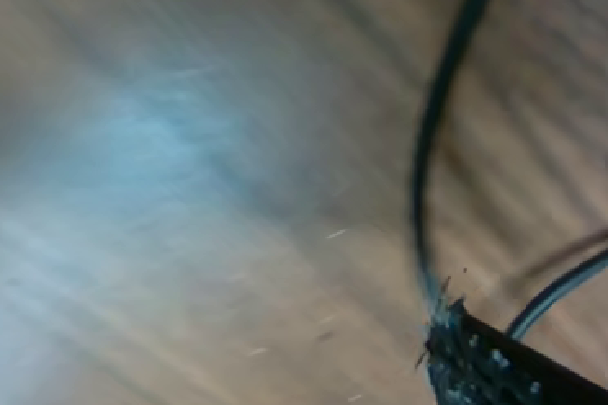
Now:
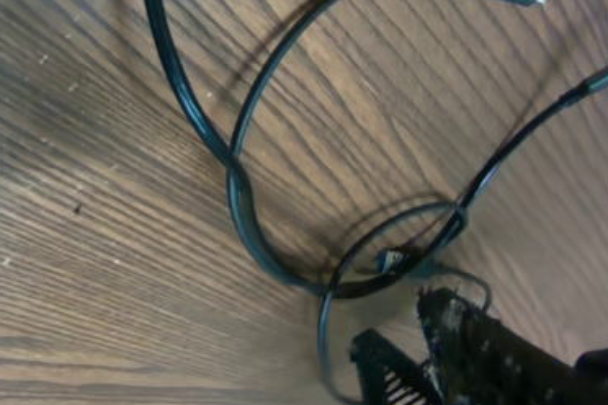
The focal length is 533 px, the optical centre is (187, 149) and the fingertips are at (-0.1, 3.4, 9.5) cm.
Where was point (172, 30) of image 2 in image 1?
[447, 200]
